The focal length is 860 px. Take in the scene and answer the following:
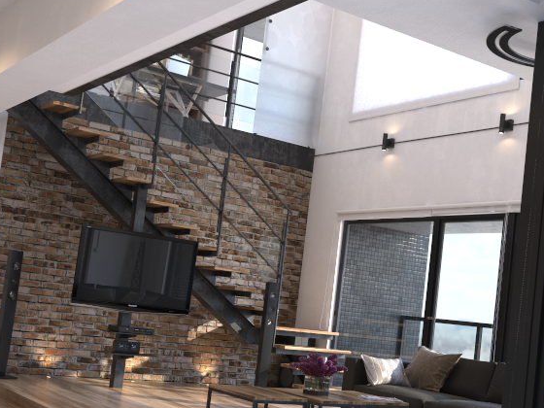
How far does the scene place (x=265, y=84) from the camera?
33.8 feet

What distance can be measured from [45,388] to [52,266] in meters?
1.55

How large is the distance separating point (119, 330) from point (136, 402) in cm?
93

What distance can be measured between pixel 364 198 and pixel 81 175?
3106 millimetres

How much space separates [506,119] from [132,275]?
3.86 meters

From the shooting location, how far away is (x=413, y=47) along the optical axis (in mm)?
9395

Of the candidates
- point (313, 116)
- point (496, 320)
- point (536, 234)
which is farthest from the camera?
point (313, 116)

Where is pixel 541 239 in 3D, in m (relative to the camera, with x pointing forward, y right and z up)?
(2.92, 0.93, -0.12)

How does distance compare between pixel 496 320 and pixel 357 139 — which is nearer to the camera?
pixel 496 320

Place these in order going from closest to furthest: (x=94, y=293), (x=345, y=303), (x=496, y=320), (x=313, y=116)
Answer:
(x=496, y=320) → (x=94, y=293) → (x=345, y=303) → (x=313, y=116)

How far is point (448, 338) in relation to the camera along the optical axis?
8.31 m

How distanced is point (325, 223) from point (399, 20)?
7.03m

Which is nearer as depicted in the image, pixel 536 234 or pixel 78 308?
pixel 536 234

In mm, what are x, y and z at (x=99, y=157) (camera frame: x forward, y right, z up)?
(8523, -1662, 441)

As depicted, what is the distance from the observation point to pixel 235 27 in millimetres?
5561

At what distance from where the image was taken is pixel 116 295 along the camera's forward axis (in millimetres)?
8269

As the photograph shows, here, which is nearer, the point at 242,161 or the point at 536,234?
the point at 536,234

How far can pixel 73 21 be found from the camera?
4.57 m

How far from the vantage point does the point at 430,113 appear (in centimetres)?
898

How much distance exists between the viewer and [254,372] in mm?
10109

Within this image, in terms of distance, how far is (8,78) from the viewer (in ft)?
19.1

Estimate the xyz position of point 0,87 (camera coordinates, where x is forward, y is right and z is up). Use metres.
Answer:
(6.13, -1.86, 0.79)

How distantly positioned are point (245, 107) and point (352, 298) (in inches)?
102
